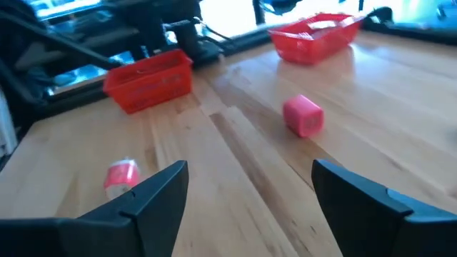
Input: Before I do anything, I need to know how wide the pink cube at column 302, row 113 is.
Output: 5.0 centimetres
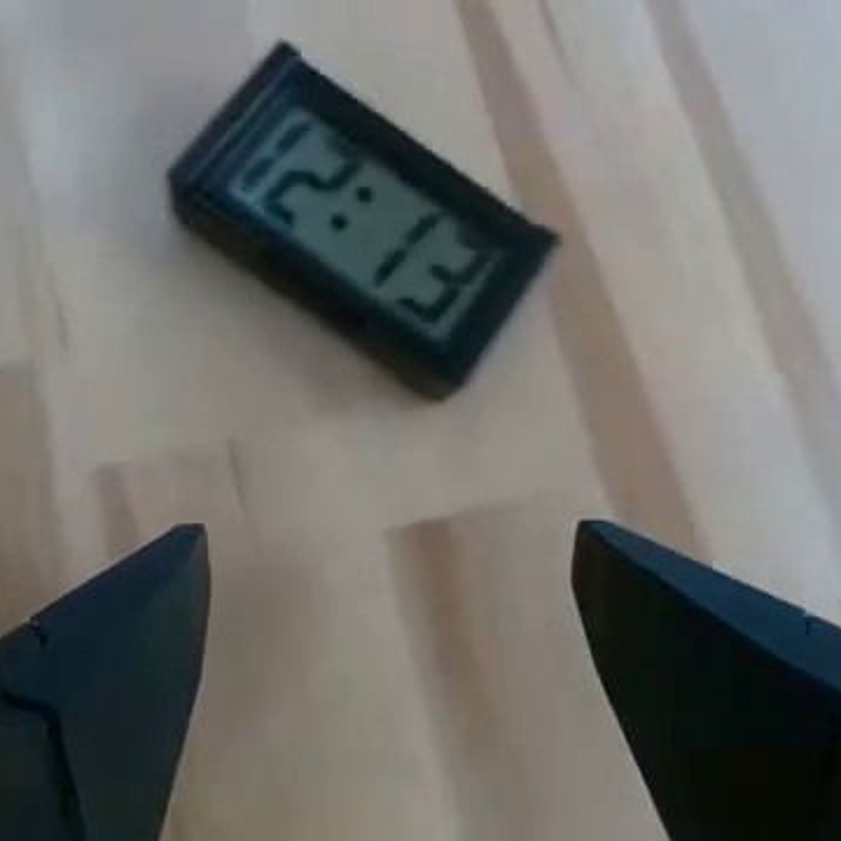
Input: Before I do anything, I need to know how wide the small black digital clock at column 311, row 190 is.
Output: 3.5 centimetres
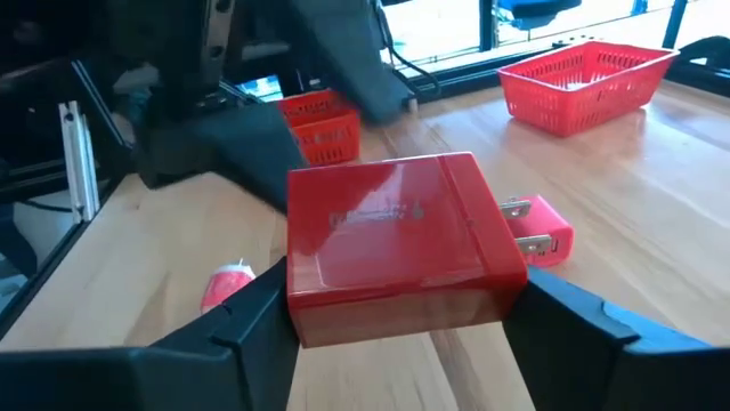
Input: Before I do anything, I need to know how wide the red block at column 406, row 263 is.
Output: 5.4 centimetres
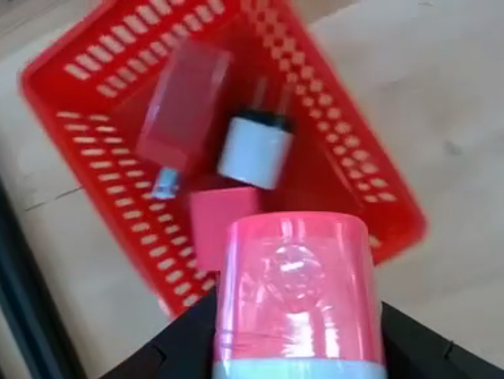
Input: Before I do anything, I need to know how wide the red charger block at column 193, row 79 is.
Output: 2.8 centimetres
